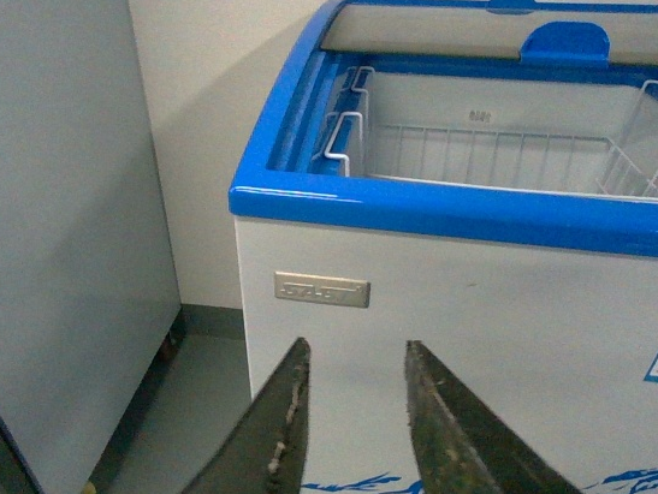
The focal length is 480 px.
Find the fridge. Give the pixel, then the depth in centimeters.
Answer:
(468, 345), 36.3 centimeters

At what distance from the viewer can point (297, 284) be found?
0.355m

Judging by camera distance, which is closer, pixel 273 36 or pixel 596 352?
pixel 596 352

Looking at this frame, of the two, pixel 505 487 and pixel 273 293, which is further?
pixel 273 293

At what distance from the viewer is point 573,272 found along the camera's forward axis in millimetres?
317

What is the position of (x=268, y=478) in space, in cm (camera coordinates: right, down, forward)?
(-0.8, 3.0, 6.2)

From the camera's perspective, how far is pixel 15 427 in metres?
0.618

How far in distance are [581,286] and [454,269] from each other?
83mm

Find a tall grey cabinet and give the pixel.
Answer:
[35, 225]

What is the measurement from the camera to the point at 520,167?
2.704ft

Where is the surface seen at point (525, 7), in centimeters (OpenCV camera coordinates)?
(28.0, -34.2, 69.8)

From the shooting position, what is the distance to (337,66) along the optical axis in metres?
0.518

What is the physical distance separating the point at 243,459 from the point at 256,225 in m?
0.274

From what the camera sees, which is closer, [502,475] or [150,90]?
[502,475]

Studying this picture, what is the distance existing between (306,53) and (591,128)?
0.530 m

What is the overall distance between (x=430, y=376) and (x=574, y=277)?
0.274 meters

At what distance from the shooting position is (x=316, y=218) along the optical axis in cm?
32.0

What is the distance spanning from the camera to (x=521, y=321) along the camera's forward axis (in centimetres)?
34.4

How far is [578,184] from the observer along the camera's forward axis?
2.698 feet
